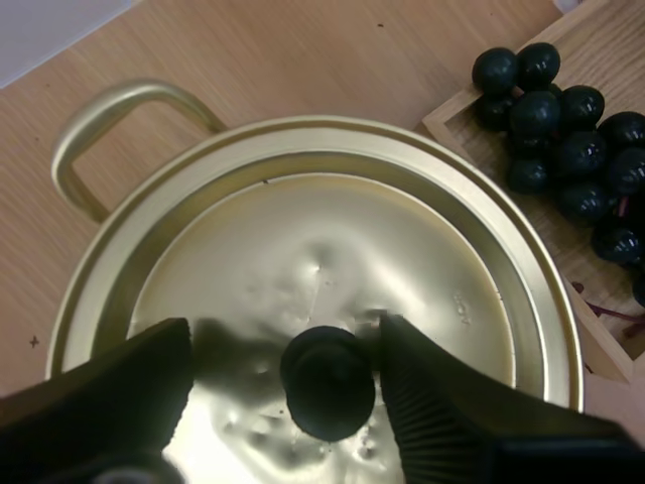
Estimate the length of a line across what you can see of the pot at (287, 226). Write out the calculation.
Real size ≈ 15.8 cm
Edges: (73, 279), (564, 291)
Size in the image = √((564 - 73)² + (291 - 279)²) = 491 px
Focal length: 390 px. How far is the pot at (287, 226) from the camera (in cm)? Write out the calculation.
Depth = focal length × real size / size in the image = 390 × 15.8 / 491 = 12.5 cm
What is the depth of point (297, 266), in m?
0.126
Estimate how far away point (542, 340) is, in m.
0.131
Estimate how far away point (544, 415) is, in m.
0.063
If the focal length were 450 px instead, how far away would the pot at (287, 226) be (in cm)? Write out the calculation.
Depth = focal length × real size / size in the image = 450 × 15.8 / 491 = 14.5 cm
